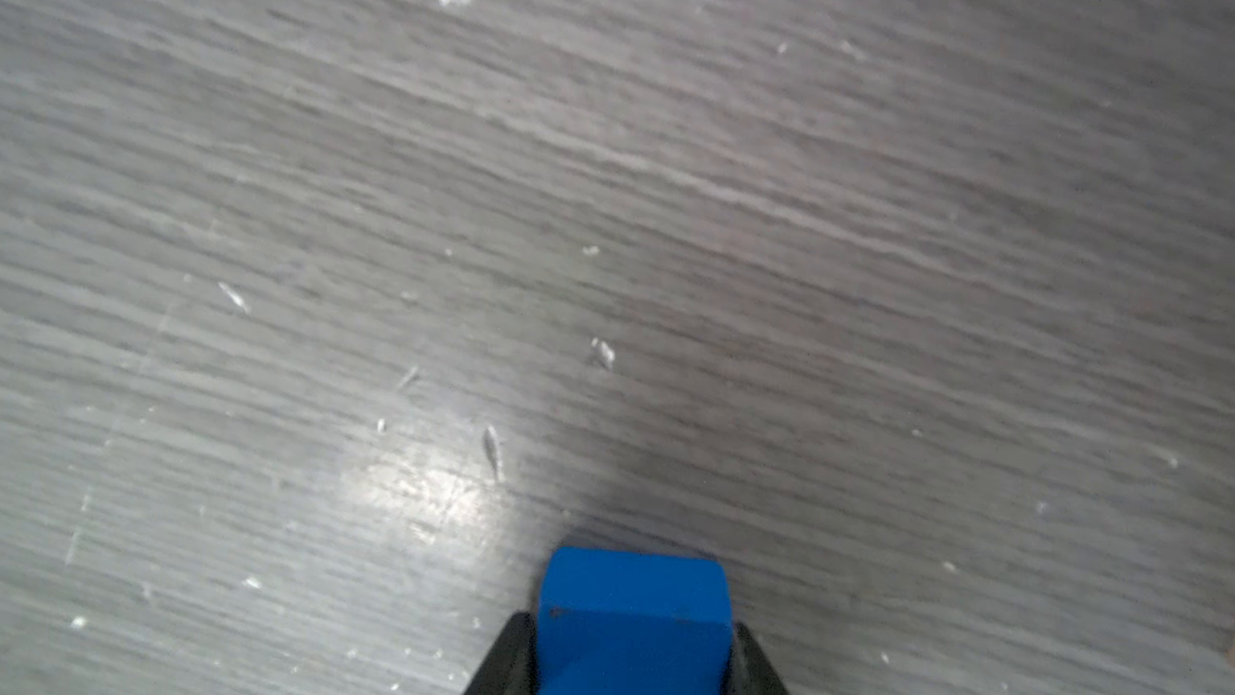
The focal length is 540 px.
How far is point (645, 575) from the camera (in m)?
0.09
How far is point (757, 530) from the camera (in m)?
0.09
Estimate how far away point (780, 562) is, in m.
0.09
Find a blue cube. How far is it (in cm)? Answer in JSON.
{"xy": [635, 624], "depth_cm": 8.0}
